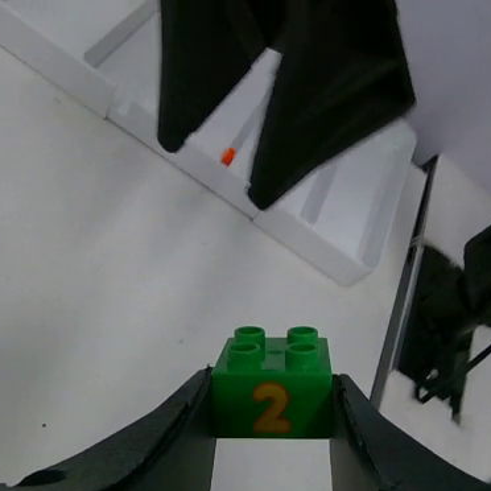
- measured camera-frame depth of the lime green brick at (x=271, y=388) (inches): 5
